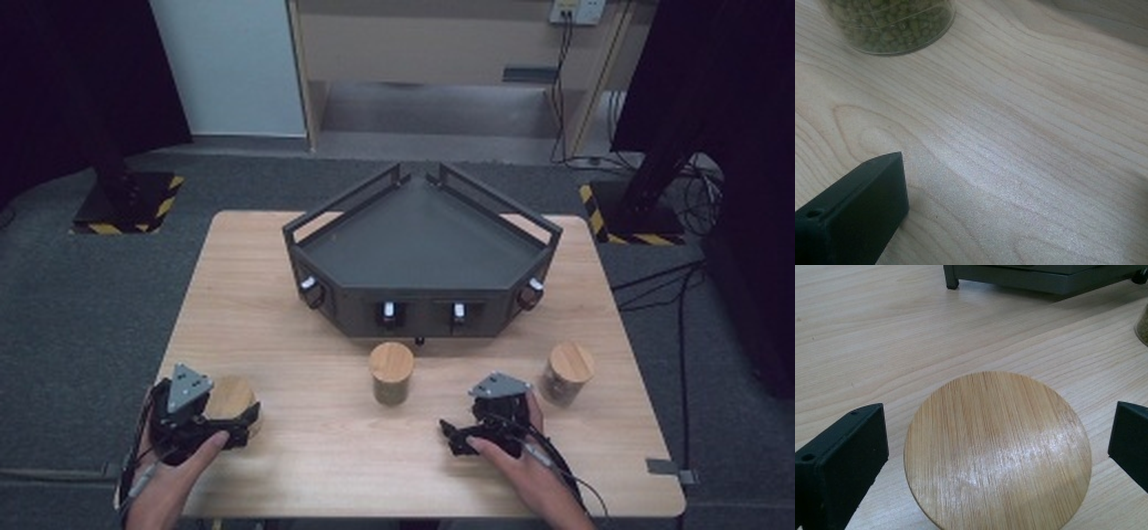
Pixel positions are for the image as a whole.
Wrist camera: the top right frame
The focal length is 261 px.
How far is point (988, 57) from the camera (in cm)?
11.7
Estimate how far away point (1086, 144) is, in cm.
9.6
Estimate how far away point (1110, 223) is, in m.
0.082
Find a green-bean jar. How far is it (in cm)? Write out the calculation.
Position in the image: (891, 24)
Edges: (840, 28), (948, 28)
Size in pixels = 948 - 840 = 108 px
True size ≈ 4.5 cm
Distance = focal length × true size / size in pixels = 261 × 4.5 / 108 = 10.9 cm
